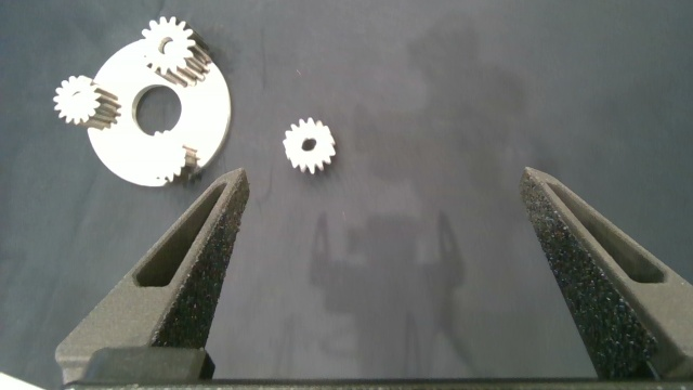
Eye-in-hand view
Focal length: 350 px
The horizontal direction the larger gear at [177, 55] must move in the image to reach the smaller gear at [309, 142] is right.
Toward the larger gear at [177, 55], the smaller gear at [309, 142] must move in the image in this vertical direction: up.
